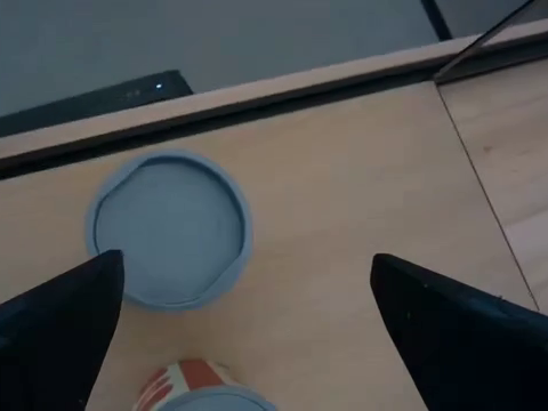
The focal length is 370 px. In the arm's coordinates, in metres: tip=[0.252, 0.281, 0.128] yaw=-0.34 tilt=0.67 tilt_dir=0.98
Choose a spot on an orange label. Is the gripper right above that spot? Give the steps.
Orange label: pixel (195, 384)
Spot straight below the gripper: (231, 285)
Gap right in the picture ≈ -0.011 m
Gap up in the picture ≈ -0.037 m
Picture right, in the arm's axes = (cos(yaw), sin(yaw)) = (cos(-0.34), sin(-0.34)) = (0.943, -0.333)
Picture up, in the arm's axes = (-sin(yaw), cos(yaw)) = (0.333, 0.943)
Move = gap right × picture right + gap up × picture up = -0.011 × (0.943, -0.333) + (-0.037) × (0.333, 0.943) = (-0.023, -0.031) m
Goal = tip + move = (0.252, 0.281) + (-0.023, -0.031) = (0.229, 0.250) m
Length of the move = √((-0.023)² + (-0.031)²) = 0.039 m
Lined up (within 0.02 m)? 0.039 ≥ 0.02, so no
